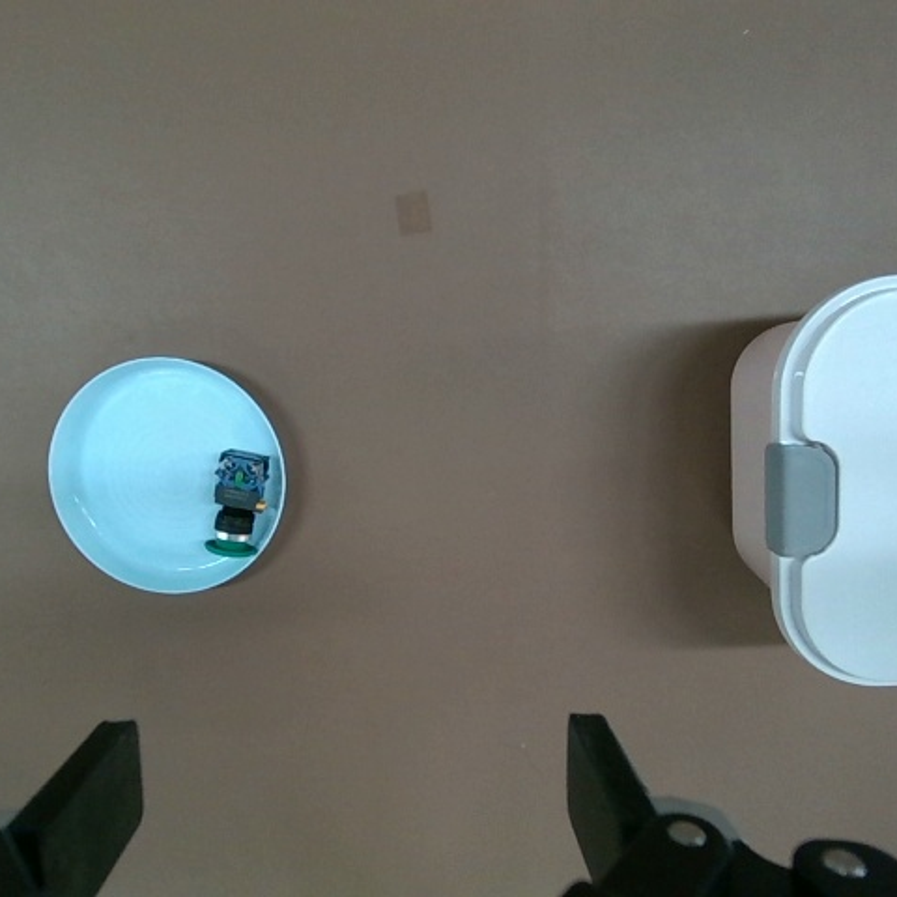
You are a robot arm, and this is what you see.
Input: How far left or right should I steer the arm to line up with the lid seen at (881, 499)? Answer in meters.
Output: right by 0.275
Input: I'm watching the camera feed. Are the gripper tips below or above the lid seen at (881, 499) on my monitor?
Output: below
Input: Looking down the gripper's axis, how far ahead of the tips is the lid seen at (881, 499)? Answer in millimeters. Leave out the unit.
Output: 238
